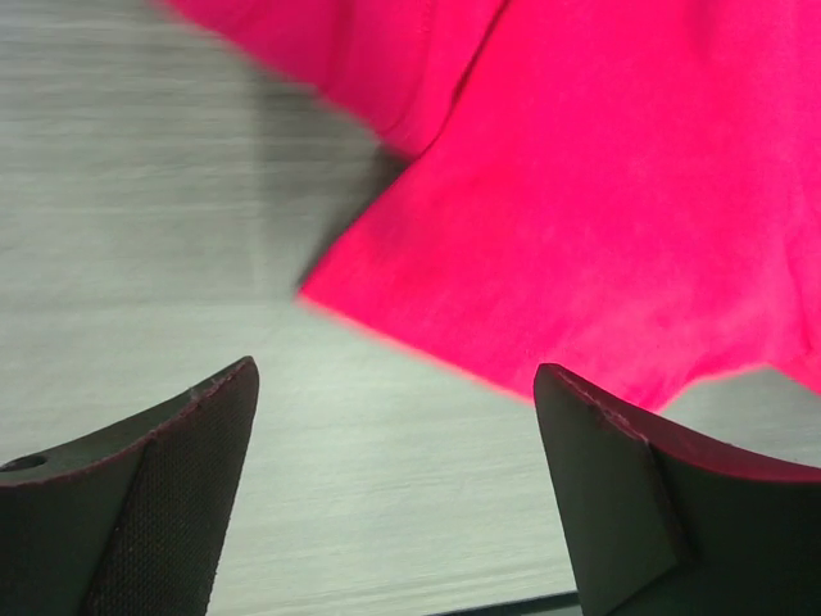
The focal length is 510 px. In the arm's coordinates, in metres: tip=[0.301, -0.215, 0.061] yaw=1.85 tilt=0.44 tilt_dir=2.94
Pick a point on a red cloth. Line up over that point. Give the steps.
Red cloth: pixel (603, 214)
Where the gripper would land: (376, 306)
Gap right in the picture ≈ 0.085 m
Gap up in the picture ≈ 0.031 m
Picture right, in the arm's axes = (cos(yaw), sin(yaw)) = (cos(1.85), sin(1.85)) = (-0.276, 0.961)
Picture up, in the arm's axes = (-sin(yaw), cos(yaw)) = (-0.961, -0.276)
Move = gap right · picture right + gap up · picture up = 0.085 · (-0.276, 0.961) + 0.031 · (-0.961, -0.276) = (-0.053, 0.073) m
New position = tip + move = (0.301, -0.215) + (-0.053, 0.073) = (0.248, -0.142) m
Length of the move = √((-0.053)² + 0.073²) = 0.090 m
Lined up before moving (within 0.02 m)? 0.090 ≥ 0.02, so no
